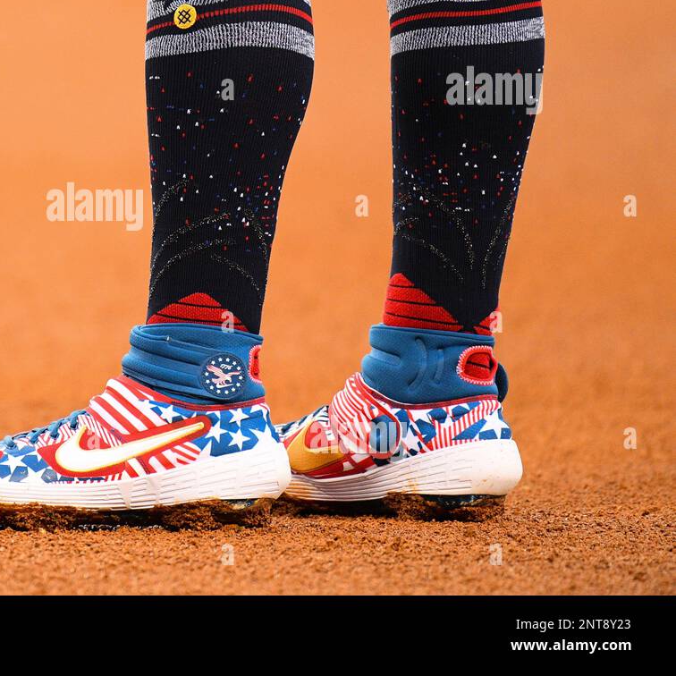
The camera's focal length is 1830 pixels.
Could you estimate how far the blue shoe strap at column 430, row 365 is from the camera? Give it in meters. No need to be exact.
1.5 m.
is the baseball cleat at column 129, row 448 closer than 1 m to the camera
no
quick q: the spot at column 93, row 445 under 0.7 m from the cam?
no
In this picture, how far from the camera is the navy baseball sock at column 458, row 107? Give it in meters. No need to be exact.
Approximately 1.5 m.
Let me know the depth of the nike swoosh logo at column 122, row 451. Give it in meters. No need to be exact.
About 1.4 m.
Tell me the distance from the viewpoint to the spot at column 485, row 223. Give it in meters. No need to be exact.
It's 1.5 m away.
